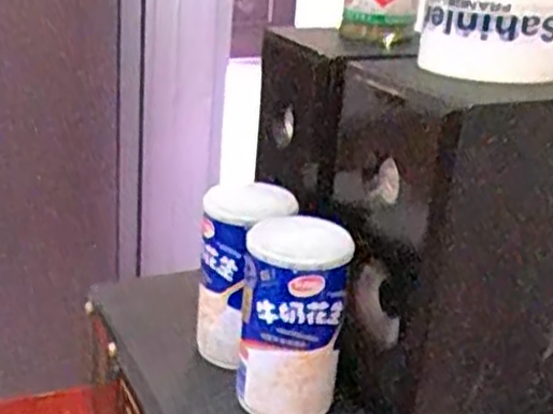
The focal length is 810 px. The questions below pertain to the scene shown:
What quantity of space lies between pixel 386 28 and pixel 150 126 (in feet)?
4.390

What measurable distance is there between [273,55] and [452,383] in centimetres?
28.0

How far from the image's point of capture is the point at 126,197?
1979mm

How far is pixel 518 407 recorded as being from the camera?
1.806ft

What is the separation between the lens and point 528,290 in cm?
51.5

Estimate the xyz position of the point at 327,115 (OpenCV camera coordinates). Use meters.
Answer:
(0.035, -0.064, 0.581)

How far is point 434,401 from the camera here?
51.6cm

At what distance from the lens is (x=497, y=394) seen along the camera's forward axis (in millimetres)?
539

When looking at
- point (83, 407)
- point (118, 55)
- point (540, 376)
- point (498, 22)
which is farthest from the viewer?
point (118, 55)

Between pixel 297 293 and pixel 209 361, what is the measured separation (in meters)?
0.135

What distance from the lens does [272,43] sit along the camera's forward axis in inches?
25.04

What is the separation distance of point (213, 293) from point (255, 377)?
77 millimetres

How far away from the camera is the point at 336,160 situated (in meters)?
0.573

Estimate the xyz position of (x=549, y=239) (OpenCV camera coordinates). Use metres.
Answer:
(0.161, 0.020, 0.505)

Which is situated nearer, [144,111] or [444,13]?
[444,13]

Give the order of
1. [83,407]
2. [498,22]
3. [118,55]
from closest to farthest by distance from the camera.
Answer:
[498,22]
[83,407]
[118,55]

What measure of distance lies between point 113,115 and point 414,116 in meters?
1.469

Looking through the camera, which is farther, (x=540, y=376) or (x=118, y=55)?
(x=118, y=55)

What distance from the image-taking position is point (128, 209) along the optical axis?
1992 millimetres

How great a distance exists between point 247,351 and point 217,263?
7.0 centimetres

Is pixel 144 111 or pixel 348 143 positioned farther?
pixel 144 111

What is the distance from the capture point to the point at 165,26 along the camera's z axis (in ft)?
5.749

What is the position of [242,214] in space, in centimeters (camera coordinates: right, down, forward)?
(-2.3, 0.5, 55.0)
